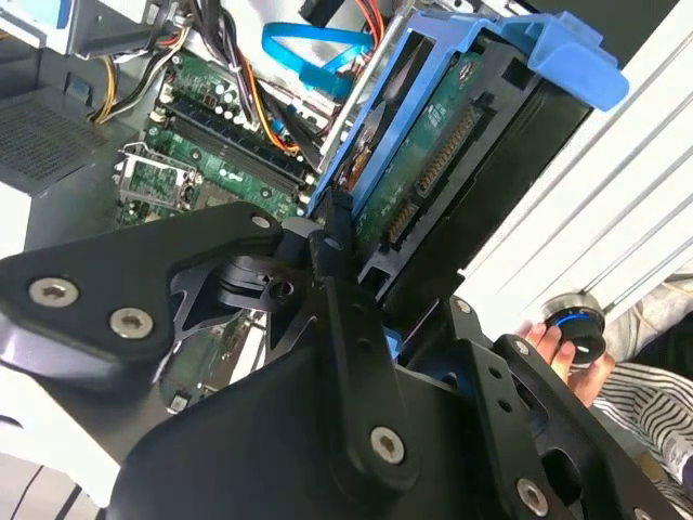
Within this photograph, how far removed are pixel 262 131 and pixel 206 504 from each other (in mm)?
360

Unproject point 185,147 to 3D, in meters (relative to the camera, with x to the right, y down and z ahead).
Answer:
(-0.151, -0.105, 0.408)

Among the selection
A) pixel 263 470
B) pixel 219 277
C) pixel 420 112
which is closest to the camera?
pixel 263 470

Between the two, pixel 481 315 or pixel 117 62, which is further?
pixel 481 315

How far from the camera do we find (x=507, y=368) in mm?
95

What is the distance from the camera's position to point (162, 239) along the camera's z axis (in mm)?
87

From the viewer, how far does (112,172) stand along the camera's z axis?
394 mm

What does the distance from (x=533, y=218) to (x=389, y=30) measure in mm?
281

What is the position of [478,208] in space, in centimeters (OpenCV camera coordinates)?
(3.5, -1.3, 11.2)

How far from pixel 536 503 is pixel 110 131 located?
0.433 metres

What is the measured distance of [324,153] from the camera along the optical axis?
26.3 cm

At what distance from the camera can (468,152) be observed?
10.7cm

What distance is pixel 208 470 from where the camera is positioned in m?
0.056

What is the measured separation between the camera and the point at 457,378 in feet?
0.316

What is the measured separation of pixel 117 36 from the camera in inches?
10.65

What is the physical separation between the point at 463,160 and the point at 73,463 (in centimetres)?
10.0

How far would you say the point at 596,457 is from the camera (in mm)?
87

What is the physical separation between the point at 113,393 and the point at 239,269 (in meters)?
0.044

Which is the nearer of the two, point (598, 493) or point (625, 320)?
point (598, 493)

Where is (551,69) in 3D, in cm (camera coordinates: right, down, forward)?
(4.4, -4.0, 9.1)

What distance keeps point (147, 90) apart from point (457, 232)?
372 millimetres

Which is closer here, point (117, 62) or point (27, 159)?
point (27, 159)

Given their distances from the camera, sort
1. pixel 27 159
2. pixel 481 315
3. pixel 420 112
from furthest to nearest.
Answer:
pixel 481 315 > pixel 27 159 > pixel 420 112
